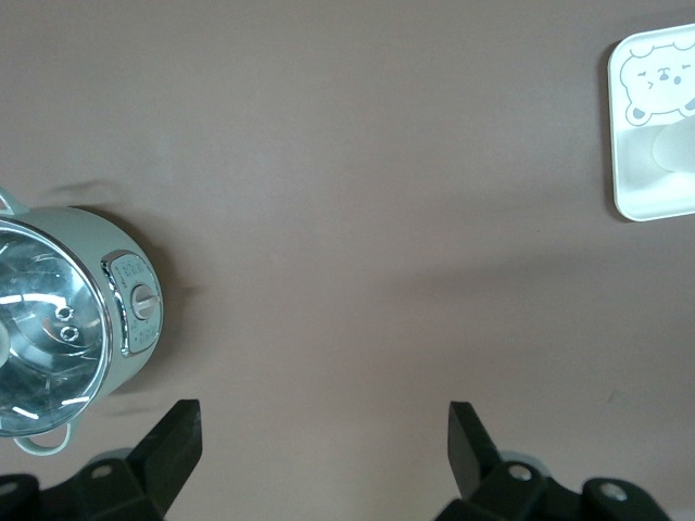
Measured point to point, the tray seen at (651, 200) and point (401, 482) are 0.507 metres apart.
Of the pair the tray seen at (651, 200) and point (299, 506), the one farther out is point (299, 506).
In camera coordinates, point (498, 168) has a depth of 0.529 metres.
